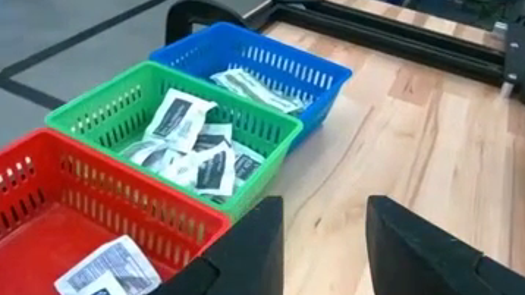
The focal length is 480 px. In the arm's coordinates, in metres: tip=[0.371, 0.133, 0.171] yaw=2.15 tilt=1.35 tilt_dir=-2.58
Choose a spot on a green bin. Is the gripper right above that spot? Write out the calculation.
Green bin: pixel (107, 116)
Spot straight below the gripper: below the picture
Error right in the picture ≈ -0.141 m
Error up in the picture ≈ 0.241 m
Picture right, in the arm's axes = (cos(yaw), sin(yaw)) = (cos(2.15), sin(2.15)) = (-0.547, 0.837)
Picture up, in the arm's axes = (-sin(yaw), cos(yaw)) = (-0.837, -0.547)
Move = error right × picture right + error up × picture up = -0.141 × (-0.547, 0.837) + 0.241 × (-0.837, -0.547) = (-0.125, -0.250) m
Goal = tip + move = (0.371, 0.133) + (-0.125, -0.250) = (0.246, -0.117) m
Distance to move = √((-0.125)² + (-0.250)²) = 0.280 m
Lined up (within 0.02 m)? 0.280 ≥ 0.02, so no
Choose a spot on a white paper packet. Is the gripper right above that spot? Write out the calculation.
White paper packet: pixel (120, 259)
Spot straight below the gripper: below the picture
Error right in the picture ≈ -0.095 m
Error up in the picture ≈ 0.112 m
Picture right, in the arm's axes = (cos(yaw), sin(yaw)) = (cos(2.15), sin(2.15)) = (-0.547, 0.837)
Picture up, in the arm's axes = (-sin(yaw), cos(yaw)) = (-0.837, -0.547)
Move = error right × picture right + error up × picture up = -0.095 × (-0.547, 0.837) + 0.112 × (-0.837, -0.547) = (-0.042, -0.141) m
Goal = tip + move = (0.371, 0.133) + (-0.042, -0.141) = (0.329, -0.008) m
Distance to move = √((-0.042)² + (-0.141)²) = 0.147 m
Lined up (within 0.02 m)? 0.147 ≥ 0.02, so no
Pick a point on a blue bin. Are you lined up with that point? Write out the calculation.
Blue bin: pixel (220, 47)
Spot straight below the gripper: below the picture
Error right in the picture ≈ -0.070 m
Error up in the picture ≈ 0.381 m
Picture right, in the arm's axes = (cos(yaw), sin(yaw)) = (cos(2.15), sin(2.15)) = (-0.547, 0.837)
Picture up, in the arm's axes = (-sin(yaw), cos(yaw)) = (-0.837, -0.547)
Move = error right × picture right + error up × picture up = -0.070 × (-0.547, 0.837) + 0.381 × (-0.837, -0.547) = (-0.281, -0.267) m
Goal = tip + move = (0.371, 0.133) + (-0.281, -0.267) = (0.090, -0.134) m
Distance to move = √((-0.281)² + (-0.267)²) = 0.388 m
Lined up (within 0.02 m)? 0.388 ≥ 0.02, so no
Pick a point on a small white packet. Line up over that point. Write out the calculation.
Small white packet: pixel (179, 119)
Spot straight below the gripper: below the picture
Error right in the picture ≈ -0.086 m
Error up in the picture ≈ 0.245 m
Picture right, in the arm's axes = (cos(yaw), sin(yaw)) = (cos(2.15), sin(2.15)) = (-0.547, 0.837)
Picture up, in the arm's axes = (-sin(yaw), cos(yaw)) = (-0.837, -0.547)
Move = error right × picture right + error up × picture up = -0.086 × (-0.547, 0.837) + 0.245 × (-0.837, -0.547) = (-0.158, -0.206) m
Goal = tip + move = (0.371, 0.133) + (-0.158, -0.206) = (0.213, -0.073) m
Distance to move = √((-0.158)² + (-0.206)²) = 0.260 m
Already lined up (within 0.02 m)? 0.260 ≥ 0.02, so no
